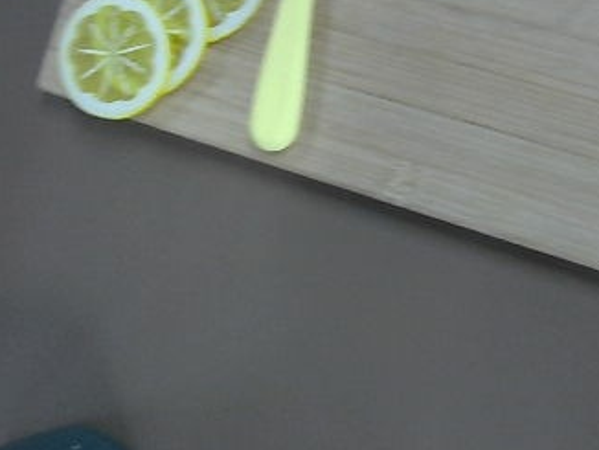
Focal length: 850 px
The z-distance from the camera to the point at (100, 269) is 41.8 cm.
The z-distance from the camera to the point at (379, 445) is 37.5 cm.
Of the point at (182, 375) and the point at (565, 160), the camera is farther from the point at (182, 375).
